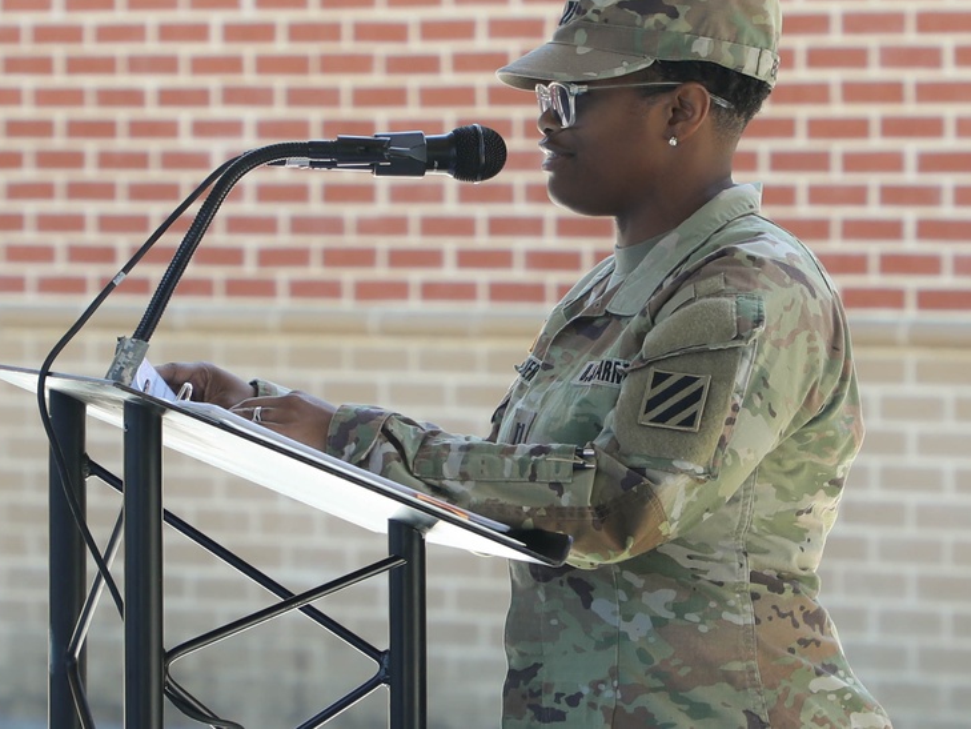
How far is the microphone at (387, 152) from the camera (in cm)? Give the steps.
Opposite edges: (269, 162), (505, 161)
Real size across the view ≈ 21.9 cm
Size in the image = √((505 - 269)² + (162 - 161)²) = 236 px
Focal length ≈ 5800 px
Depth = focal length × real size / size in the image = 5800 × 21.9 / 236 = 538.2 cm
